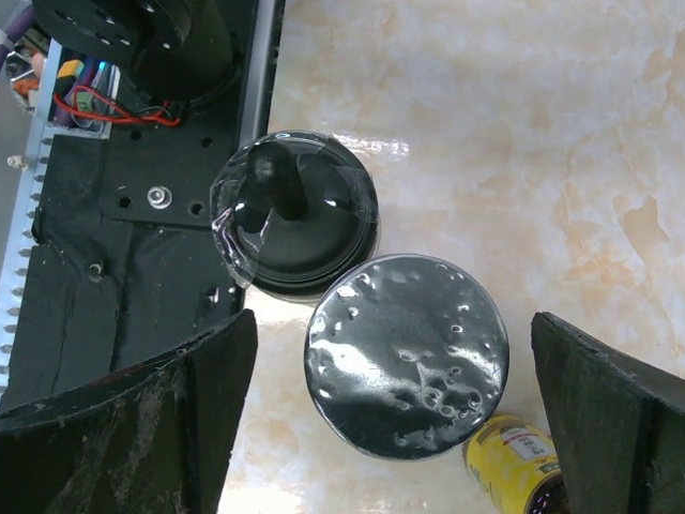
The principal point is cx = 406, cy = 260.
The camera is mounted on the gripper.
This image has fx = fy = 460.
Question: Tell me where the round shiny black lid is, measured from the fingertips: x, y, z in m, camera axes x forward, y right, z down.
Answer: (-0.022, 0.005, 0.010)

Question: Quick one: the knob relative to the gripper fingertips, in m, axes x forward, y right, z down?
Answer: (0.010, -0.034, -0.036)

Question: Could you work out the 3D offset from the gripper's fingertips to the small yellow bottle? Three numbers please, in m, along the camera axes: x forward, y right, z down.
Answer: (0.052, 0.051, 0.067)

